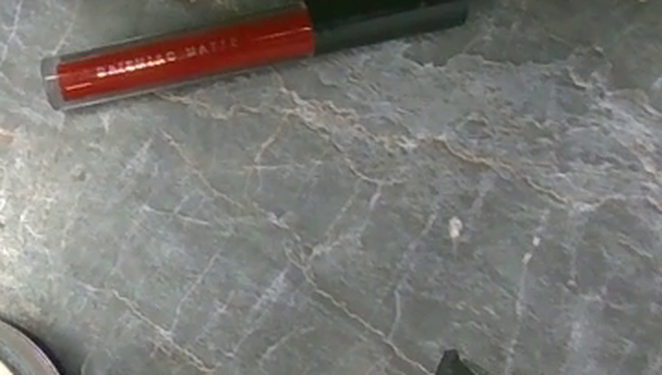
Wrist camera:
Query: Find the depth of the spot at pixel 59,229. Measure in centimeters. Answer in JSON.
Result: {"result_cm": 19.6}
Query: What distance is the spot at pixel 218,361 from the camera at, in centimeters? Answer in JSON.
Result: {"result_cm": 19.6}
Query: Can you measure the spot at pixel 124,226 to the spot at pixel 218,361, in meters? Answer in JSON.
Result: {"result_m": 0.042}
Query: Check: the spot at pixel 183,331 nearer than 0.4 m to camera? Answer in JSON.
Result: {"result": true}
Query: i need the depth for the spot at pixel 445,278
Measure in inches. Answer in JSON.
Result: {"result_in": 8.1}
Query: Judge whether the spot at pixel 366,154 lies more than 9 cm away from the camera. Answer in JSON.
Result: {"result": true}
